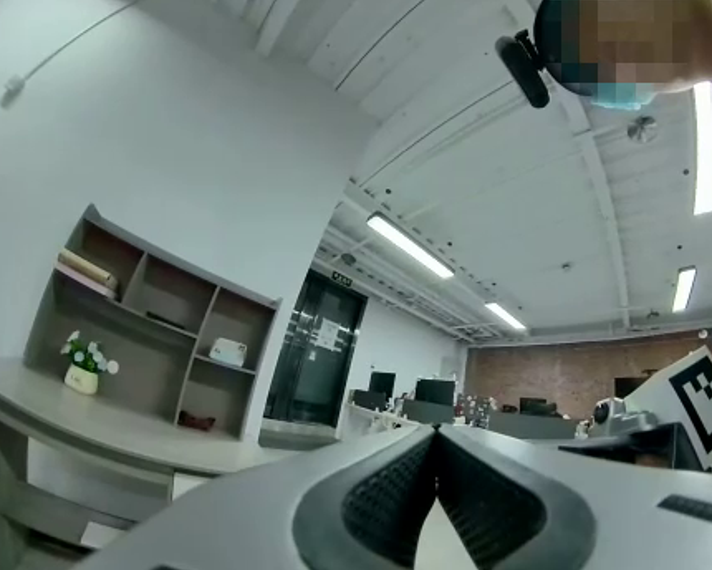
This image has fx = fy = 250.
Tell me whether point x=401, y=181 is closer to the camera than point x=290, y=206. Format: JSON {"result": false}
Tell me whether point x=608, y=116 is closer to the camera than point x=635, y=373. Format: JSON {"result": true}
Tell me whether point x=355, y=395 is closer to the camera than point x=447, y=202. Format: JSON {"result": false}
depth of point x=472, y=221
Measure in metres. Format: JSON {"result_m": 2.56}
